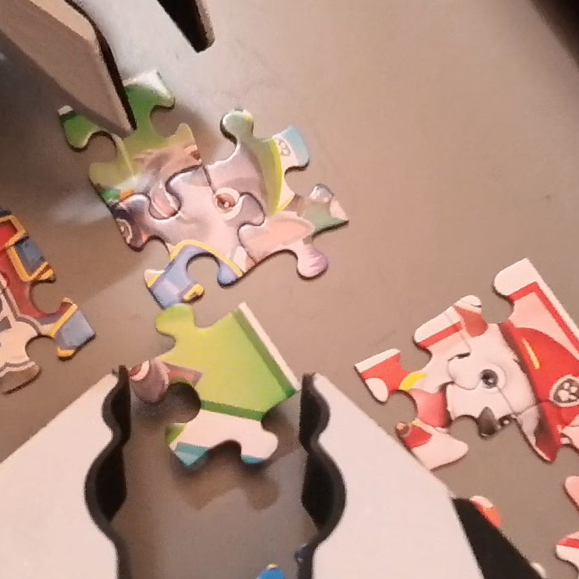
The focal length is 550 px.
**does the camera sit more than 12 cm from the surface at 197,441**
yep

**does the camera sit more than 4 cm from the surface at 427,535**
yep

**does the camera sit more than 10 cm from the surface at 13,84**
yep

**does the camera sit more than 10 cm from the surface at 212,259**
yep

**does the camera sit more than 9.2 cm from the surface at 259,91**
yep

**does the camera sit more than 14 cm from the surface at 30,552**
nope

